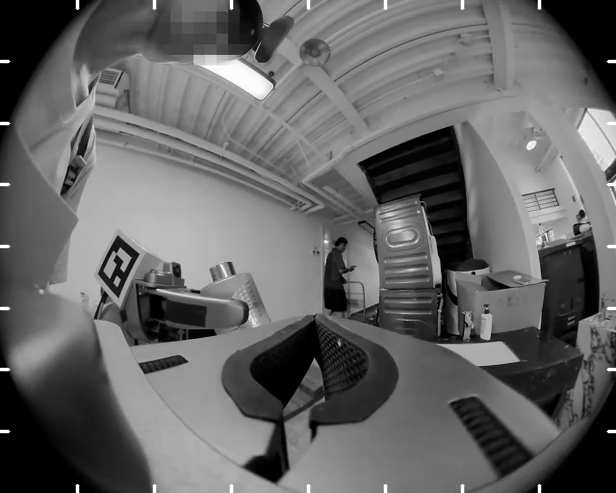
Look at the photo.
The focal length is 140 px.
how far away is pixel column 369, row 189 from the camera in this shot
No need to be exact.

2.1 m

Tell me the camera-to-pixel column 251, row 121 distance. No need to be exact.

1.3 m

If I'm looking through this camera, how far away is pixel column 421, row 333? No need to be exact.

0.9 m

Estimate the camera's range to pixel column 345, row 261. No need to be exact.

3.4 m

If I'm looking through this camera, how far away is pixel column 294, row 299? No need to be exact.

2.2 m

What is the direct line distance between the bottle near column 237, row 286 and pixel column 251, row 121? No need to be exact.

1.9 m

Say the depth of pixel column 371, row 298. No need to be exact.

4.1 m

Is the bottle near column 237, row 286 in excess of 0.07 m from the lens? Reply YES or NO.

YES

